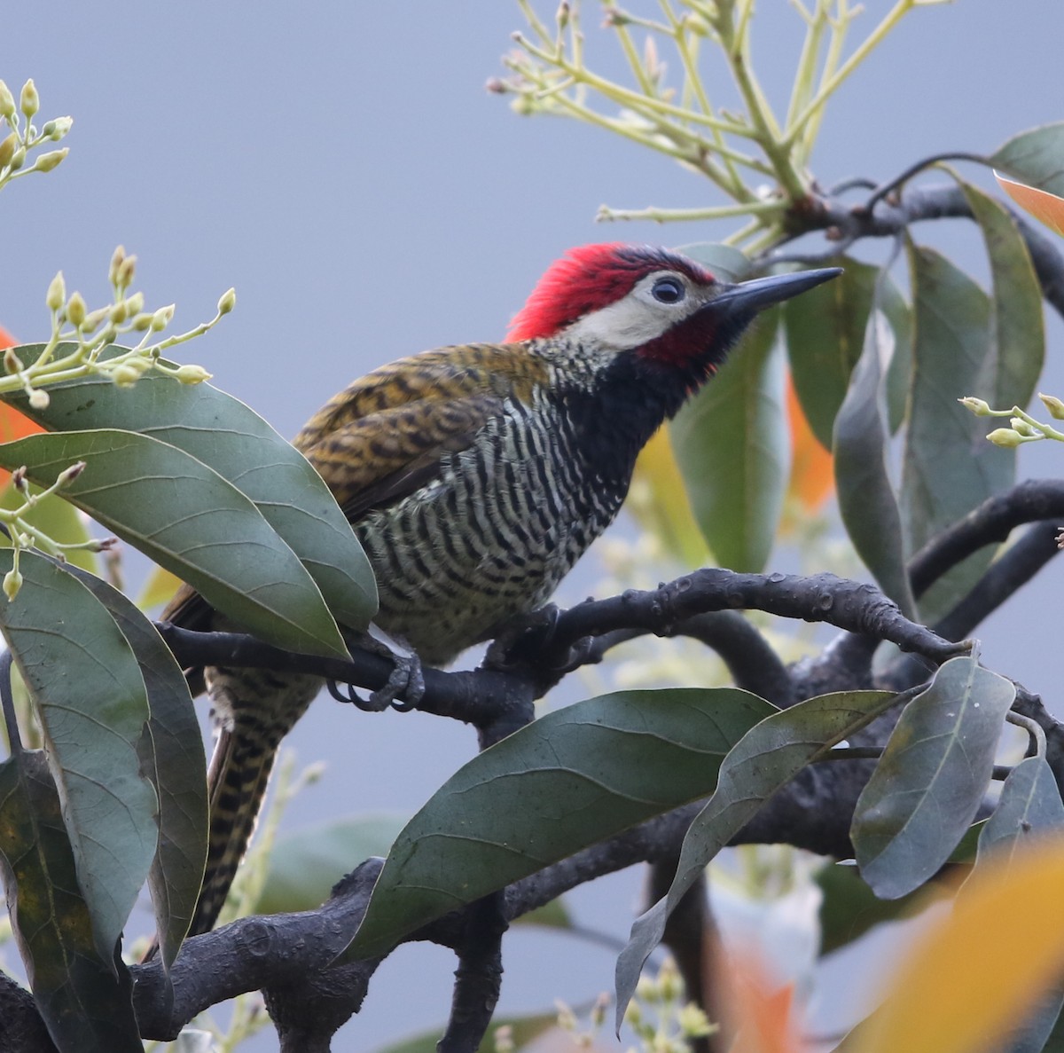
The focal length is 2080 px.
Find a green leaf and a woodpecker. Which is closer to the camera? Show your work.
Green leaf: at (551, 799), depth ≈ 41.8 cm
Woodpecker: at (483, 478), depth ≈ 57.5 cm
Depths: 41.8 < 57.5
Answer: green leaf
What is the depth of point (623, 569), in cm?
68.4
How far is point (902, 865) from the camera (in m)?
0.372
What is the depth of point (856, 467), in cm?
51.4
